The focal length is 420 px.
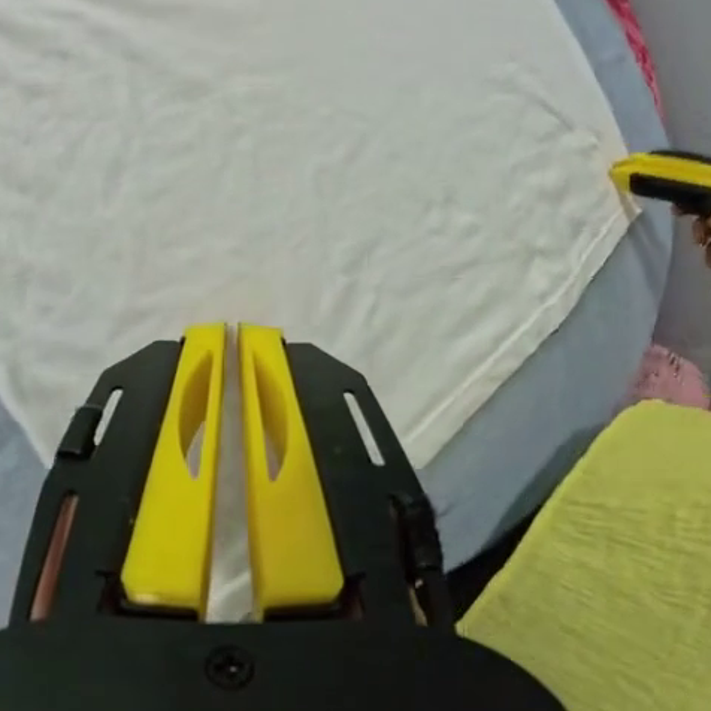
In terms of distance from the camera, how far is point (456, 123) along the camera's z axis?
0.276 m

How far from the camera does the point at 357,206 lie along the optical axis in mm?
231

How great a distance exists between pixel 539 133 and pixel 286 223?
0.913ft

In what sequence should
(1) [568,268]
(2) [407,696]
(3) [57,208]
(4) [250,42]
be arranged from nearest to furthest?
(2) [407,696] < (3) [57,208] < (4) [250,42] < (1) [568,268]

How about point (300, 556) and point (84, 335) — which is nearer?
point (300, 556)

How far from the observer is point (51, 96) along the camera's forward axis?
0.133 meters

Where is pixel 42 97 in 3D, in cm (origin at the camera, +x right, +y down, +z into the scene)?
(-13.5, -12.1, 13.1)

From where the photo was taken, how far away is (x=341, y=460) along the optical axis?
8.5 cm

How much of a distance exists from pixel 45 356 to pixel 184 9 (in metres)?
0.195

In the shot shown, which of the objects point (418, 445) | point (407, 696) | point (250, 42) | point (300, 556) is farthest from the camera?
point (418, 445)

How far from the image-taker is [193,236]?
0.593 ft

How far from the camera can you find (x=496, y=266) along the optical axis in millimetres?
304

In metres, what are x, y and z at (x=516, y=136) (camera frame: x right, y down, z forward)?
(0.143, -0.175, 0.318)

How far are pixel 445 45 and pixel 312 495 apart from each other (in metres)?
0.334

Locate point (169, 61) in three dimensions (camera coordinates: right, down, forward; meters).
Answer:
(-0.084, -0.149, 0.163)

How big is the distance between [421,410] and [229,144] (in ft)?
0.633

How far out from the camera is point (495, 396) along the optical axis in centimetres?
31.4

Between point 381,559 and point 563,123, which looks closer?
point 381,559

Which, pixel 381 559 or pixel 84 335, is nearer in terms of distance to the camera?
pixel 381 559

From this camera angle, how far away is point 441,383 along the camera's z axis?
0.279 metres

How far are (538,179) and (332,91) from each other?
20.7 centimetres

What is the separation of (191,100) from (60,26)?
0.265ft

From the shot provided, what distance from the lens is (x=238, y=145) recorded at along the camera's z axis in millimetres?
189
